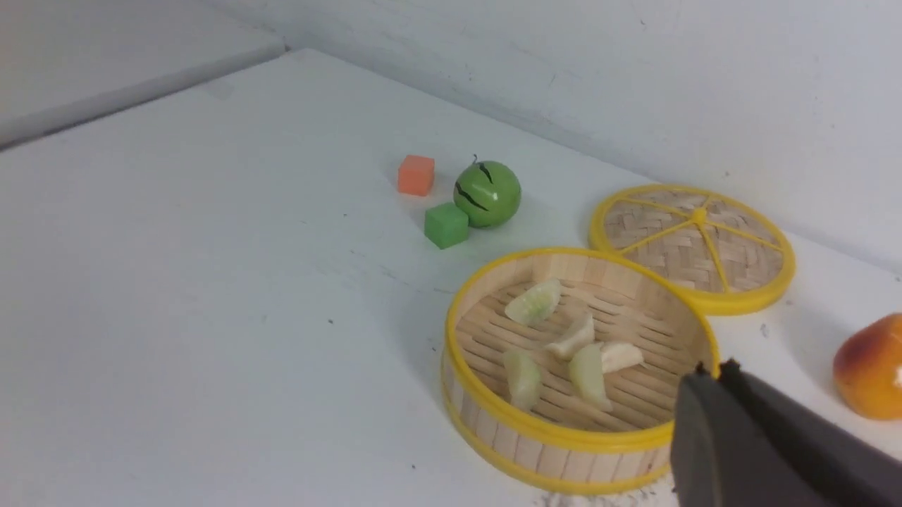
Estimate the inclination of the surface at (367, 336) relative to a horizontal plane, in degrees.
0

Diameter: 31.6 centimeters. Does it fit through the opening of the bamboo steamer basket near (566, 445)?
No

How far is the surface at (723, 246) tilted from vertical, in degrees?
77

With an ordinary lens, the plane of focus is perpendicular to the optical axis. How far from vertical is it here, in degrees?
38

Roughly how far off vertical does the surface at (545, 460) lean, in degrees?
2

